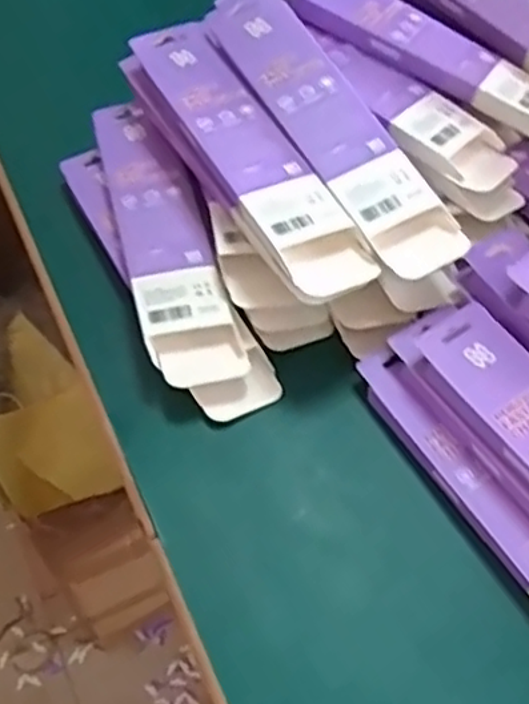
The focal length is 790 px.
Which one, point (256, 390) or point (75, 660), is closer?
point (256, 390)

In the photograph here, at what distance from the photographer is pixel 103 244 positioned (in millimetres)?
510

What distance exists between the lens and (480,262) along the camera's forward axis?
0.44m

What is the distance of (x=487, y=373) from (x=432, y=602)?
0.12m

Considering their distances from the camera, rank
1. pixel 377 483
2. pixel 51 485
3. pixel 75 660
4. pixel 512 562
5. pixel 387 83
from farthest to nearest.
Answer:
pixel 75 660 > pixel 51 485 > pixel 387 83 > pixel 377 483 > pixel 512 562

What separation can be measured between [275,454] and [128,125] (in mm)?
247

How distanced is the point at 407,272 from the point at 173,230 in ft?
0.49

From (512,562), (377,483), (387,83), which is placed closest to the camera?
(512,562)

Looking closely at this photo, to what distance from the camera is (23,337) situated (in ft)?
2.87

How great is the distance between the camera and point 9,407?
0.87m

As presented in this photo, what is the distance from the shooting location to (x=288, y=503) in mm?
448

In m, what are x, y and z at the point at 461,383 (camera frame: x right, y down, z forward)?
(0.106, 0.017, 0.418)

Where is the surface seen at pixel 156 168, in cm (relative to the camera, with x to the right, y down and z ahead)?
(-7.0, -12.0, 51.5)

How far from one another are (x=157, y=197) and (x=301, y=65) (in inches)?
4.83

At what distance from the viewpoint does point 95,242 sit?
52.1 centimetres

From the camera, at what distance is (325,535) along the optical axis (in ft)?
1.45

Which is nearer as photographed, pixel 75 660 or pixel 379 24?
pixel 379 24

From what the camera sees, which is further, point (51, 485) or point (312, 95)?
point (51, 485)

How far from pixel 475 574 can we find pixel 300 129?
27.0cm

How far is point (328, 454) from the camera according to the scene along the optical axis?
1.488 feet

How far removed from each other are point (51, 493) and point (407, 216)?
58.3 cm

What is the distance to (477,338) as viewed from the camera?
1.416 feet

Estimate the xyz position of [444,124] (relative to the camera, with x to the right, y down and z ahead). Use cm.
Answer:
(11.3, -14.3, 48.4)
